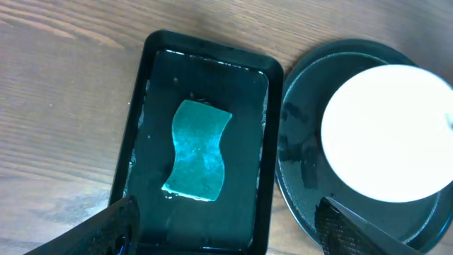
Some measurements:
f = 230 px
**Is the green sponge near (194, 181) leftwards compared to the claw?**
Yes

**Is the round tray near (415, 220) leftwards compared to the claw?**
No

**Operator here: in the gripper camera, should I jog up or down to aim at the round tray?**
Down

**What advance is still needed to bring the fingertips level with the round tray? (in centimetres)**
20.0 cm

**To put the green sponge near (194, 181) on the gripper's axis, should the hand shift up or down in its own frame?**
Down

